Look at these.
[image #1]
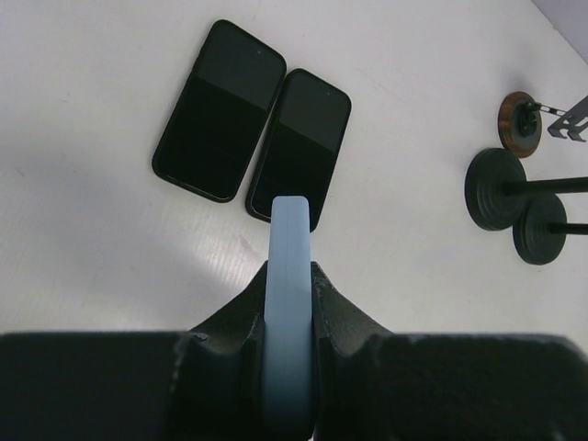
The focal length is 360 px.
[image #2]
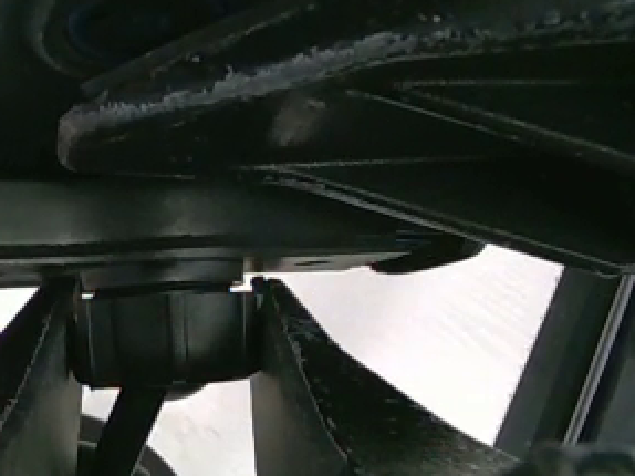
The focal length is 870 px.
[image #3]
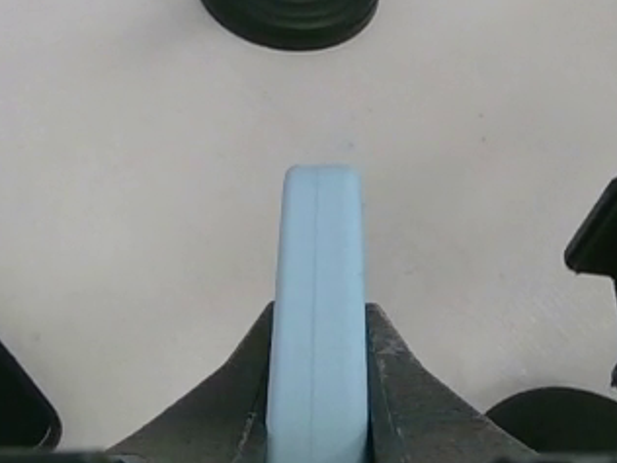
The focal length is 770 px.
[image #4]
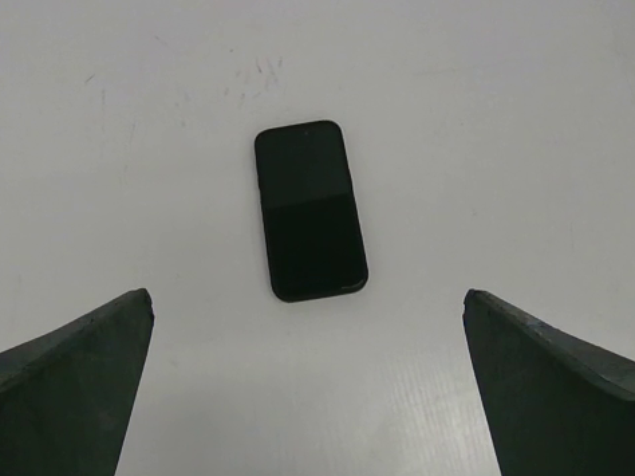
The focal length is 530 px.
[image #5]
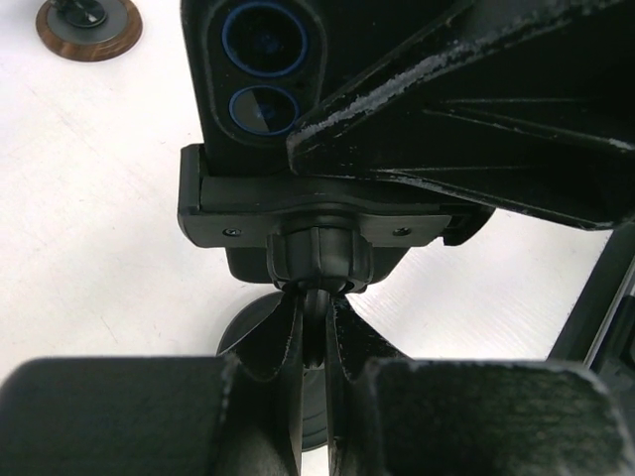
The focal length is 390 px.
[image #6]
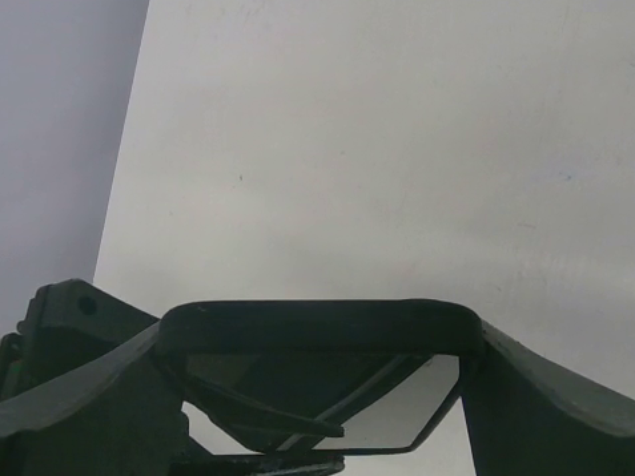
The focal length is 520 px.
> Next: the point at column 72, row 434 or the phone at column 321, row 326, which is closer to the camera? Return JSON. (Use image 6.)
{"value": "point at column 72, row 434"}
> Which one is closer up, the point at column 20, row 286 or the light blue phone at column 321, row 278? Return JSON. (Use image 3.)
{"value": "light blue phone at column 321, row 278"}
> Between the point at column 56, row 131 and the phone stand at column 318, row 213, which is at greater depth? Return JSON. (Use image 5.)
{"value": "point at column 56, row 131"}
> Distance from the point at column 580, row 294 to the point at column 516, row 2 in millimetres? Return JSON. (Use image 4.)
{"value_mm": 283}
